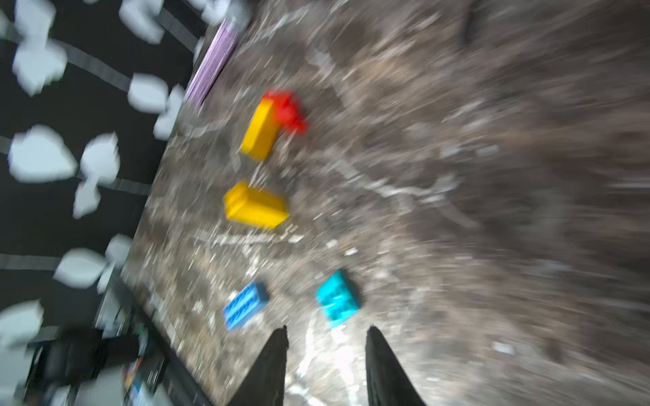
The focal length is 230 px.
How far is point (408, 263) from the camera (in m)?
0.231
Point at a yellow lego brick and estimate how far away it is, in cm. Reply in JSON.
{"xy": [254, 207], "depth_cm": 28.5}
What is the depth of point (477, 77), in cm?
23.5
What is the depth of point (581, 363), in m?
0.157
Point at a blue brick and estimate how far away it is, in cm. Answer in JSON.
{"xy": [251, 299], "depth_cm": 30.8}
